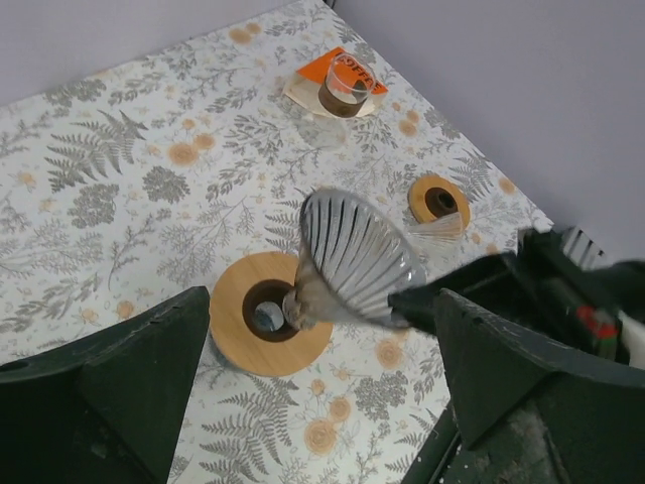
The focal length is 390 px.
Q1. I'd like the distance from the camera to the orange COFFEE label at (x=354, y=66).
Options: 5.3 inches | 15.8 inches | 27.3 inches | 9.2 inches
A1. 27.3 inches

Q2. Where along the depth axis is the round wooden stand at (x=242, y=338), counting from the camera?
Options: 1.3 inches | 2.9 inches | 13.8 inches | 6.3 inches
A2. 13.8 inches

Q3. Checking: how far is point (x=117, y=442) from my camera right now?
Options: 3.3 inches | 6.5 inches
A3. 3.3 inches

